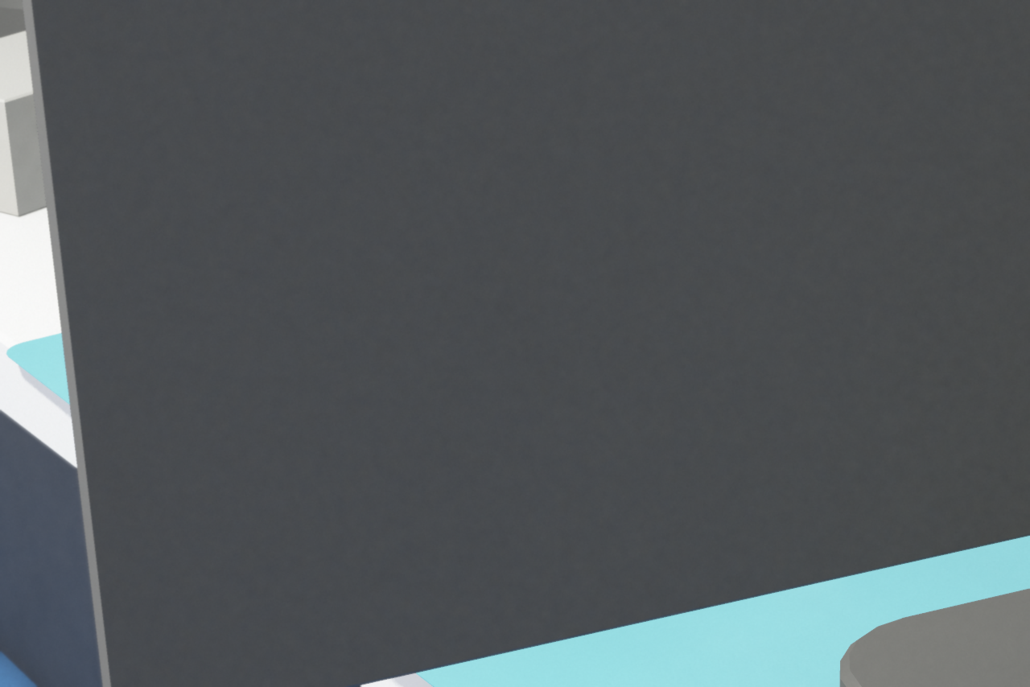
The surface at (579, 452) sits 409 mm from the camera.
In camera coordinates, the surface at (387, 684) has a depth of 603 mm.
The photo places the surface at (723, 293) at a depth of 409 mm.
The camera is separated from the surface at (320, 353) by 386 mm.
